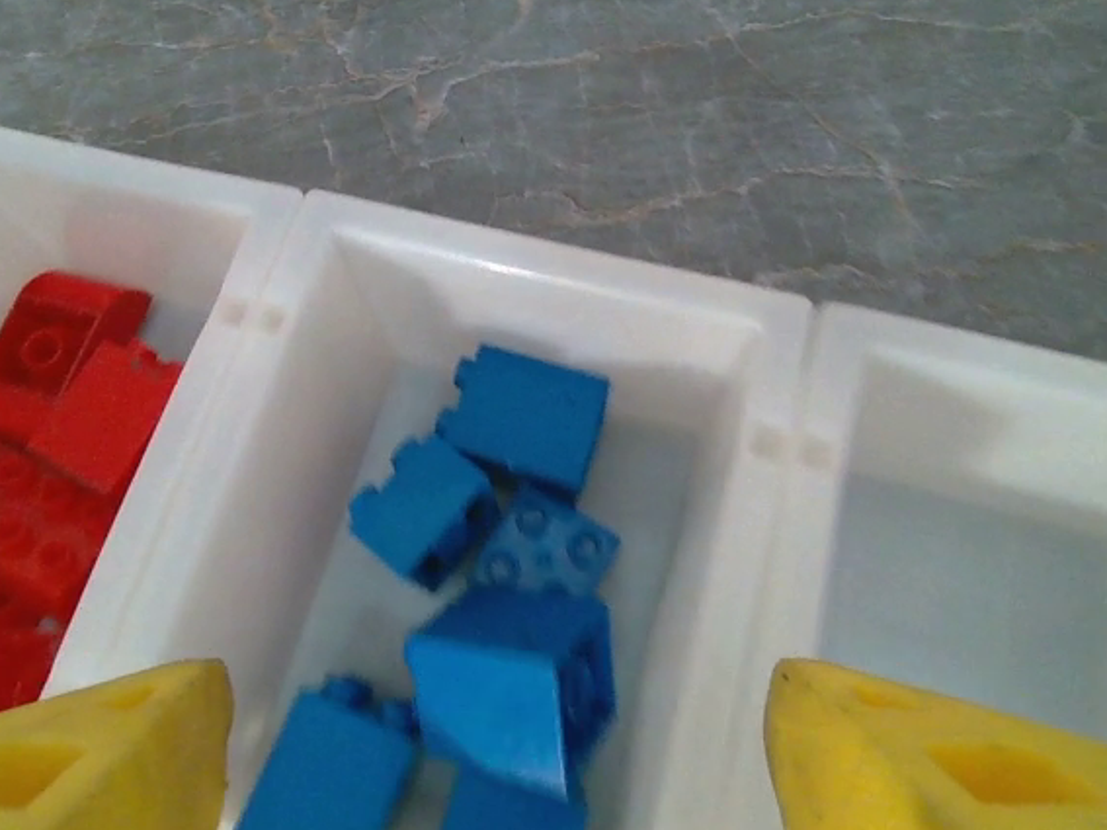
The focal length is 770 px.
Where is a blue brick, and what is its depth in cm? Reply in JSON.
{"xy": [436, 508], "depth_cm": 18.8}
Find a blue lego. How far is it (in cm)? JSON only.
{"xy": [330, 786], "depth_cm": 18.1}
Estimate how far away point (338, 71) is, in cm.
29.8
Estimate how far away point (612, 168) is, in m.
0.273
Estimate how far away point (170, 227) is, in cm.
20.1
